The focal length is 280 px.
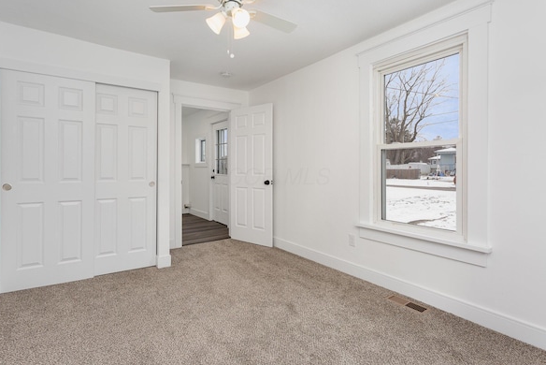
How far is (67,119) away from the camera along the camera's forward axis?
2.80 m

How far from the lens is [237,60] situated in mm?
3372

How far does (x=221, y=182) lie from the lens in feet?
19.2

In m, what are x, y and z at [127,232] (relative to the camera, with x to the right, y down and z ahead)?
(-1.67, 0.57, 3.21)

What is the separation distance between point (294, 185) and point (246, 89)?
193cm

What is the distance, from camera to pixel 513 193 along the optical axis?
1.99 metres

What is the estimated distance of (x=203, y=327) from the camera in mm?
2084

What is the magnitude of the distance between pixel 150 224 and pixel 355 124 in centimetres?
263

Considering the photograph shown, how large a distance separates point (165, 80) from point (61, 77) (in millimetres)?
1034

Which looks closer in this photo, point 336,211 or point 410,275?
point 410,275

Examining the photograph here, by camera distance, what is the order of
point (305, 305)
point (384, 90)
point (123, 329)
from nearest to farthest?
point (123, 329)
point (305, 305)
point (384, 90)

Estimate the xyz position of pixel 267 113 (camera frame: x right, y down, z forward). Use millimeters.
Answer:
(-78, -1032, 4165)

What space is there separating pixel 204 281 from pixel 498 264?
8.33 ft

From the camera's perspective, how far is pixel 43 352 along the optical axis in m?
1.78

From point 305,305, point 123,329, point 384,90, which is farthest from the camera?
point 384,90

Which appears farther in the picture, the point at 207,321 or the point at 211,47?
the point at 211,47

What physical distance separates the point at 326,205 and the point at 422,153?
4.04 ft

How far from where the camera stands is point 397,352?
1.82 m

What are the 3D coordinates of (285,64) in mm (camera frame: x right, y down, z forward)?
(161, -1518, 3552)

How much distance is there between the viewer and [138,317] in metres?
2.21

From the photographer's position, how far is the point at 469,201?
219 centimetres

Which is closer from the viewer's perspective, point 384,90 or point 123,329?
point 123,329

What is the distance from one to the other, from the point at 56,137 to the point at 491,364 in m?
3.92
